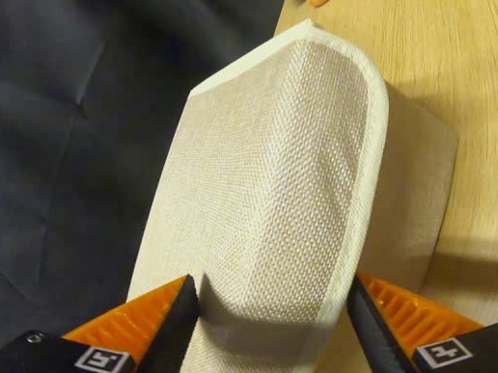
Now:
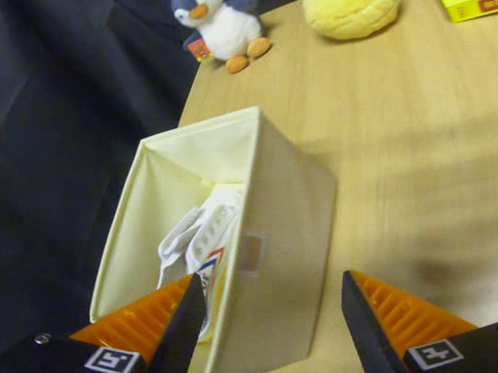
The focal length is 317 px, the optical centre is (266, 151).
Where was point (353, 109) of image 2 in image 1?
[468, 34]
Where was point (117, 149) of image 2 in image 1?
hidden
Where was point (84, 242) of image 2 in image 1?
hidden
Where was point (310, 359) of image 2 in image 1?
hidden
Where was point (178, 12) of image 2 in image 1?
out of view
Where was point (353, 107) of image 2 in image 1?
[468, 32]
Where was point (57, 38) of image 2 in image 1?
[130, 1]
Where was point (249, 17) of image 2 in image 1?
out of view
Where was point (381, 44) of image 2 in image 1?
out of view
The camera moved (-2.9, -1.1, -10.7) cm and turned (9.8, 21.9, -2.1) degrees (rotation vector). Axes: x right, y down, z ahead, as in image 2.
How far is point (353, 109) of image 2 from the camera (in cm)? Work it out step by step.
Match in image 1: (468, 34)
Lens distortion: too large to triangulate
Estimated depth ≈ 43.1 cm
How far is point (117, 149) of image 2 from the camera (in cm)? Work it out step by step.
Match in image 1: hidden, so can't triangulate
Estimated depth ≈ 96.6 cm
